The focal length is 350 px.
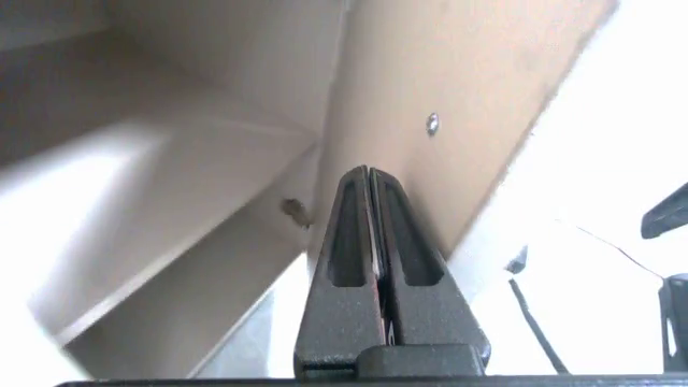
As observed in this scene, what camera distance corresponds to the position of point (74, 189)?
1.168ft

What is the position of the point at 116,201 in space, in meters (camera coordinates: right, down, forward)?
(-0.236, 0.004, 0.357)

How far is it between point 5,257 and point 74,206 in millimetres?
68

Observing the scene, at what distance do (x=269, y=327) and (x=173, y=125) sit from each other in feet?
1.402

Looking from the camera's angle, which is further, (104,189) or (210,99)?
(210,99)

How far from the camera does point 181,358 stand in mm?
498

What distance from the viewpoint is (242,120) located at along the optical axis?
49.5cm

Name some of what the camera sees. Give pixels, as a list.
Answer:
- small screw [432, 123]

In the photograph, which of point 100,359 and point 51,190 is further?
point 100,359

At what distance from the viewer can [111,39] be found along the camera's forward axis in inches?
22.44

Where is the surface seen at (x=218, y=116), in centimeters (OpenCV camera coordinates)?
(-17.8, -11.5, 49.1)

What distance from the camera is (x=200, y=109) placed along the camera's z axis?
49.3 cm

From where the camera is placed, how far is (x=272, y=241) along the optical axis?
669 mm

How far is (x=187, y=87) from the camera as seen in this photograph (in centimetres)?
52.4

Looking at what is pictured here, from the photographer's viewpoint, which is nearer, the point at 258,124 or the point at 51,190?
the point at 51,190

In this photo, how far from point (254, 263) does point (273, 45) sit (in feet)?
1.214

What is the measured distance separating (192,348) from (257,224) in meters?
0.247

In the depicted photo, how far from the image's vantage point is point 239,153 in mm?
450
